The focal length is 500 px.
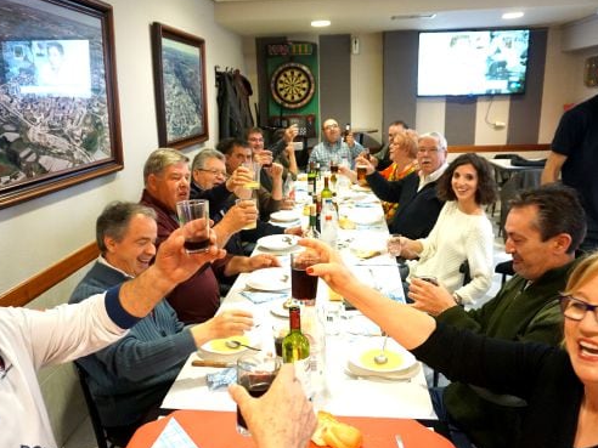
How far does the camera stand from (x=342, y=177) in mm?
5615

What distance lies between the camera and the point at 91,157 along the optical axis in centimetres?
287

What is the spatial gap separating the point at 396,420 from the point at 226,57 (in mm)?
5883

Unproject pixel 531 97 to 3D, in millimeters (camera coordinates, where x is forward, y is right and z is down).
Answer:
(7541, 3498, -1903)

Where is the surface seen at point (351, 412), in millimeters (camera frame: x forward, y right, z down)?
(1342, 142, 508)

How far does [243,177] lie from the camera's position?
2788 mm

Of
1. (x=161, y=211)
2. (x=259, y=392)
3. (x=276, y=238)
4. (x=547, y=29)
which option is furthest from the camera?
(x=547, y=29)

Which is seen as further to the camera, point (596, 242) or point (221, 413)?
point (596, 242)

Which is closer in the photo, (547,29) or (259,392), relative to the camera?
(259,392)

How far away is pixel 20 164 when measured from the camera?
220 centimetres

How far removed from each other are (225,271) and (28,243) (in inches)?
39.0

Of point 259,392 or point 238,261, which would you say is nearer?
point 259,392

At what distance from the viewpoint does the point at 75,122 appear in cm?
268

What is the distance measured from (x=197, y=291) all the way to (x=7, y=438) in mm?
1310

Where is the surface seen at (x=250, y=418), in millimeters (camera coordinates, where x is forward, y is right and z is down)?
(839, -82, 330)

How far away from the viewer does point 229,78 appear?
5988 mm

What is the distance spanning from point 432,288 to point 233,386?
976mm

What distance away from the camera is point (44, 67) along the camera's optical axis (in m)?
2.39

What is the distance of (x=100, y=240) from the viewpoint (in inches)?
70.6

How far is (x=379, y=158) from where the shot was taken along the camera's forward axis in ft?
22.9

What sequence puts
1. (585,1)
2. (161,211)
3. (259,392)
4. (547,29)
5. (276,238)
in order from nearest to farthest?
(259,392)
(161,211)
(276,238)
(585,1)
(547,29)

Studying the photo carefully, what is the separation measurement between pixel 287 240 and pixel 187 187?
0.68m

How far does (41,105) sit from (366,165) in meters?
2.82
